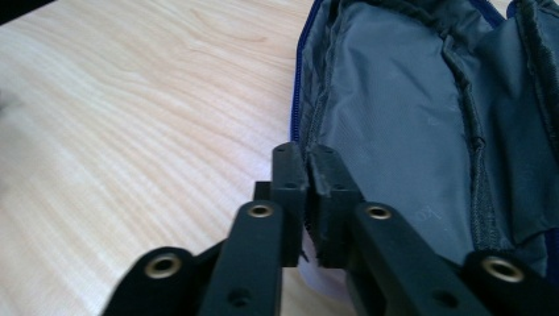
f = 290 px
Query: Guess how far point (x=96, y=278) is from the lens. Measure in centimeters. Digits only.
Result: 14.1
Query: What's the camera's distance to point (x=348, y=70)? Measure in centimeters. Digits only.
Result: 20.1
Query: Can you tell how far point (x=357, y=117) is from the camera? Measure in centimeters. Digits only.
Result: 17.9
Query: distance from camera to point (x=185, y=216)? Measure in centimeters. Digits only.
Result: 15.7
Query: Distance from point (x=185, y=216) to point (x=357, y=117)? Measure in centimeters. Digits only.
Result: 11.8
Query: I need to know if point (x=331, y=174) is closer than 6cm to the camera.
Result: no
